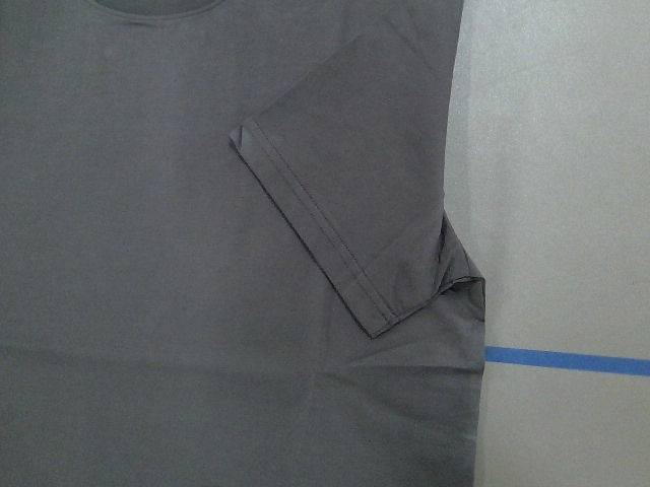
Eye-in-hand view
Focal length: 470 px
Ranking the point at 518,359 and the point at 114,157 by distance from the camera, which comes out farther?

The point at 114,157.

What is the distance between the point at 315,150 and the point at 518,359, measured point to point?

~19.4 centimetres.

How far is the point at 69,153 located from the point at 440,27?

~28.8 centimetres.

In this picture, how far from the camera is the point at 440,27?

~32.3 centimetres.

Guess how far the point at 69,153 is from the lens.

~35.8 centimetres.

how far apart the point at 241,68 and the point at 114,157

~11.6 centimetres.

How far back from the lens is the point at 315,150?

~32.9 centimetres.

